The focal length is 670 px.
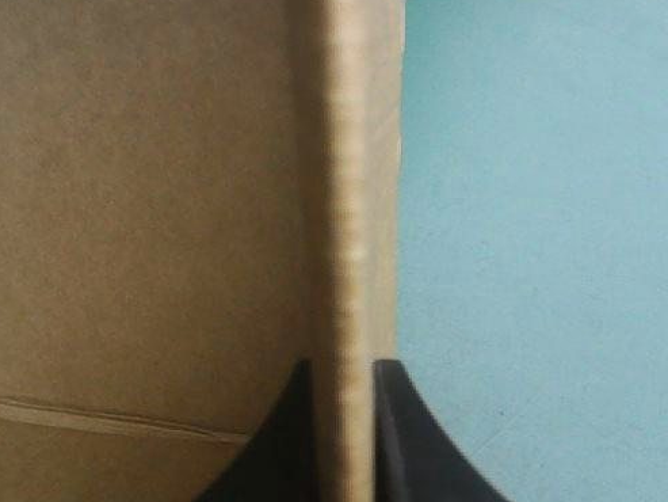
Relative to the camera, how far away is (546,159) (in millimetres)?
401

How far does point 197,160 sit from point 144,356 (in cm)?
5.7

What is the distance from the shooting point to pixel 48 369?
18.8 cm

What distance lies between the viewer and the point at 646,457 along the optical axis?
1.163 ft

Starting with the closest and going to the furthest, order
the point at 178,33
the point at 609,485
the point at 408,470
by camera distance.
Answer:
the point at 408,470 → the point at 178,33 → the point at 609,485

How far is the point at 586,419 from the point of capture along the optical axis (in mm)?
359

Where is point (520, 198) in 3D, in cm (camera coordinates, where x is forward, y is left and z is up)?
(39.3, -11.0, 3.1)

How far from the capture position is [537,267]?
38.2 cm

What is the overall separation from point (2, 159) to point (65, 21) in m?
0.038

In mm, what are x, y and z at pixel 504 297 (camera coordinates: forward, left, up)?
(376, -96, -26)

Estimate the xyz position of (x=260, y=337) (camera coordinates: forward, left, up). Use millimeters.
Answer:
(185, 20, -24)

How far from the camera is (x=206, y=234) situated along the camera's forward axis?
0.574ft

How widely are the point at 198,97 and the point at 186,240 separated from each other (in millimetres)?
37

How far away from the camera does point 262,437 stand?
0.091 m

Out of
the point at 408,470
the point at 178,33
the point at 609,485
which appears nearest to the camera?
the point at 408,470

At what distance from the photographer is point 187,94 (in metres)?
0.163

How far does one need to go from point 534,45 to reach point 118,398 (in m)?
0.345

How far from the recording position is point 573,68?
0.420 m

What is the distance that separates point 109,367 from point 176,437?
0.029 meters

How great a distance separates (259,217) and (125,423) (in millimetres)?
72

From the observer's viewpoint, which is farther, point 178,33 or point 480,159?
point 480,159

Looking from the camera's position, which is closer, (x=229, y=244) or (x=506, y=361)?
(x=229, y=244)
